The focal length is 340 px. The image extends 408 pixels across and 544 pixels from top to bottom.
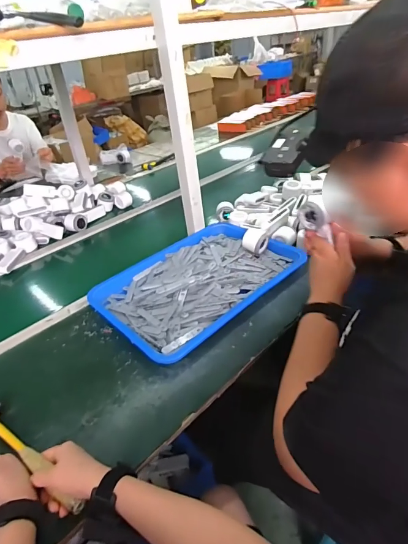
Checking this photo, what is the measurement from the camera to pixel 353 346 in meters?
0.474

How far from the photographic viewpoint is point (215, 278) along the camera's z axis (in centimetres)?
81.3

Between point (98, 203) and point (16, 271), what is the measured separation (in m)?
0.401

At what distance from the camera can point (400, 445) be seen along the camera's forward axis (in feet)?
1.440

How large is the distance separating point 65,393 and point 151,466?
398 mm

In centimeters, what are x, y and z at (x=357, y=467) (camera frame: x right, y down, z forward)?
(20.9, 26.6, 46.8)

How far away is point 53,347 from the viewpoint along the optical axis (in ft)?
2.426

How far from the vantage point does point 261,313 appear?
0.753m

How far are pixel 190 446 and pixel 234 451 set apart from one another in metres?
0.203

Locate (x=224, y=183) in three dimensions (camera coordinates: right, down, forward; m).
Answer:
(0.091, -0.395, 1.533)

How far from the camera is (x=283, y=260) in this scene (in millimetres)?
900

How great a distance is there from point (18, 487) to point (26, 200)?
1.025 m

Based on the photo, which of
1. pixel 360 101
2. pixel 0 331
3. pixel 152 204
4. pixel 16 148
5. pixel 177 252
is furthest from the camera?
pixel 16 148

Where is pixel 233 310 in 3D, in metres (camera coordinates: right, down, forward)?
(0.063, 0.081, 0.730)

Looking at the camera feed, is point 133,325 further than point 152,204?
No

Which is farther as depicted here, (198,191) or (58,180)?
(58,180)

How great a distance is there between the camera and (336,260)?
635mm

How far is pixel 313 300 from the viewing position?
655mm

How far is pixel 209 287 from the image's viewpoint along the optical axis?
793 mm

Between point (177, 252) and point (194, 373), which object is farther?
point (177, 252)

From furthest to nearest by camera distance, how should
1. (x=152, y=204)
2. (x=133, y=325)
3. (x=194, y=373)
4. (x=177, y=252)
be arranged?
(x=152, y=204) → (x=177, y=252) → (x=133, y=325) → (x=194, y=373)

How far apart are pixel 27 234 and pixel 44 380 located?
61.9 cm

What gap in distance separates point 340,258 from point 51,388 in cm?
59.6
